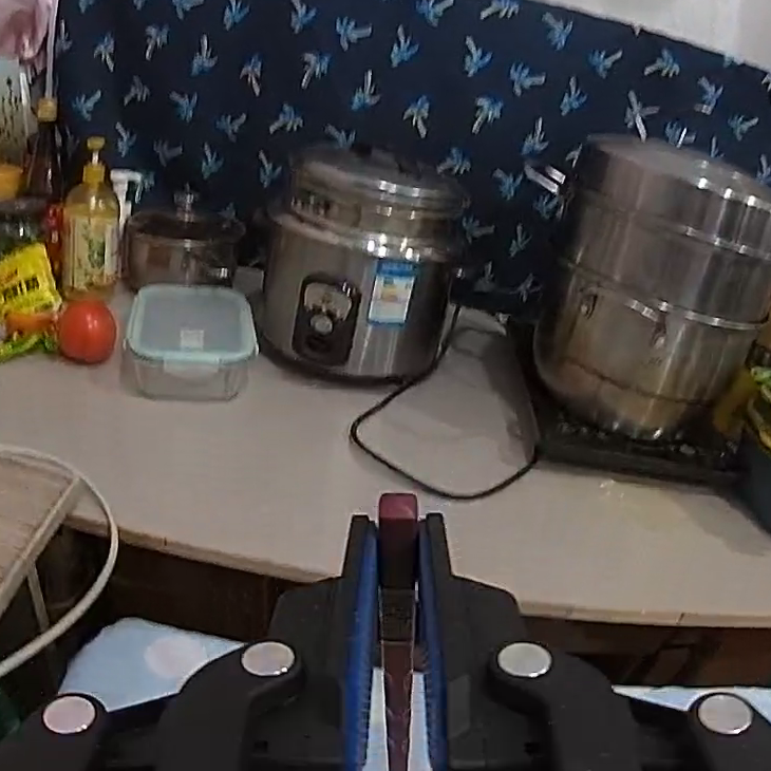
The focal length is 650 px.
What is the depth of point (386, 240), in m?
0.71
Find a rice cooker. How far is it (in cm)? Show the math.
Location: (360, 270)
Edge pixels: (267, 254), (449, 281)
Apparent span = √((449 - 267)² + (281 - 254)²) = 184 px
Real span ≈ 21.6 cm
Depth = focal length × real span / apparent span = 650 × 21.6 / 184 = 76.3 cm
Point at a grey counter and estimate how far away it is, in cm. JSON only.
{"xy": [292, 461], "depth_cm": 63.4}
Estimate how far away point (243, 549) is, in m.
0.51
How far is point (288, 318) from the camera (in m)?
0.74
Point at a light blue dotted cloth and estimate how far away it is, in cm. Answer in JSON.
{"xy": [144, 656], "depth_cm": 43.4}
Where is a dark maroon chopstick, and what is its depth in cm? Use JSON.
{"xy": [397, 661], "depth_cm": 12.0}
